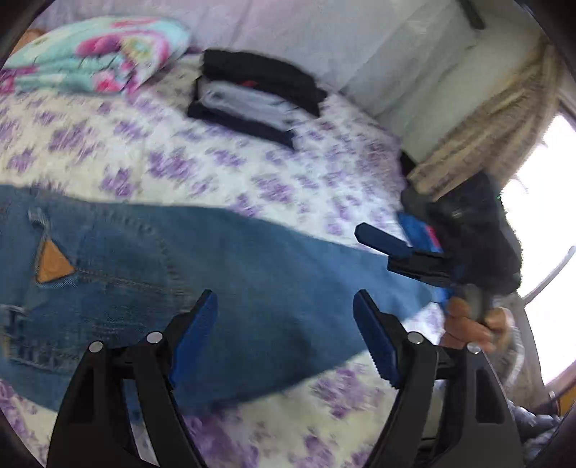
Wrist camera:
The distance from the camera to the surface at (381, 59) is 62cm.
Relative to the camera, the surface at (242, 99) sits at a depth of 37cm.
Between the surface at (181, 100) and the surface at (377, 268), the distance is 50cm.
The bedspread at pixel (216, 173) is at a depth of 29cm.
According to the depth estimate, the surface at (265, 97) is 39cm from the camera.
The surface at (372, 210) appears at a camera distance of 53cm.
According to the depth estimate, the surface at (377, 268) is 35cm from the camera.
